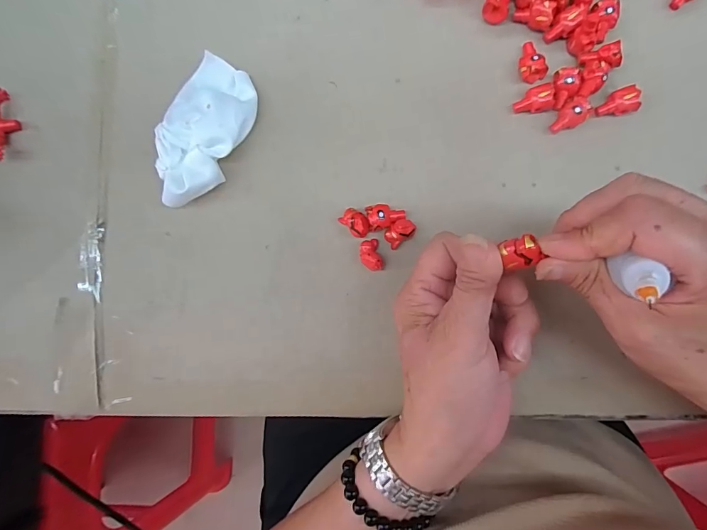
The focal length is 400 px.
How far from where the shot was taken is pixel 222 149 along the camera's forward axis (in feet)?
0.858

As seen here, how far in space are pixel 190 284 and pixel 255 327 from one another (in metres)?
0.052

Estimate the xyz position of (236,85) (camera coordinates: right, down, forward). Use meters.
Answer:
(-0.077, -0.119, 0.272)

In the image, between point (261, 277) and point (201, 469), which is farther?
point (201, 469)

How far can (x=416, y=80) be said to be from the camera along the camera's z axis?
273mm

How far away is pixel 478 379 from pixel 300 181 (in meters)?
0.168

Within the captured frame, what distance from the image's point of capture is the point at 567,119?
25.4cm

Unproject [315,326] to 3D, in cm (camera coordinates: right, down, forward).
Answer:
(-2.5, 4.1, 27.0)

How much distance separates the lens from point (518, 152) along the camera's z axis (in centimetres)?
26.4

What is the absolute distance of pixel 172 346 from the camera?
0.279 m

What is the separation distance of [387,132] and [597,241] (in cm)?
15.6

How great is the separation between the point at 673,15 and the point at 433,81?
0.544ft

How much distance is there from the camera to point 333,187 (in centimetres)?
27.1

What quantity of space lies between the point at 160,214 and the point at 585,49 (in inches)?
11.93

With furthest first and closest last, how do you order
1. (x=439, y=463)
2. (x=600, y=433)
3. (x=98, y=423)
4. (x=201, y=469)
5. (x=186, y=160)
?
(x=201, y=469), (x=98, y=423), (x=600, y=433), (x=186, y=160), (x=439, y=463)

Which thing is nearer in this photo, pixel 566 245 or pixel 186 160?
pixel 566 245

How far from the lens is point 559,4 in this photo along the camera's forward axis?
256 mm

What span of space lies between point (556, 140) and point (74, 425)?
678 millimetres

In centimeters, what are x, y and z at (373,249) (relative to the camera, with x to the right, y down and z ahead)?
(1.3, -1.0, 26.1)

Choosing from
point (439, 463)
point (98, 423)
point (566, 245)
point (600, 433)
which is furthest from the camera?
point (98, 423)

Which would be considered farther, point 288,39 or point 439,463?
point 288,39

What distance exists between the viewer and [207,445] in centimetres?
85.6

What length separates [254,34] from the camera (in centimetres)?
27.9
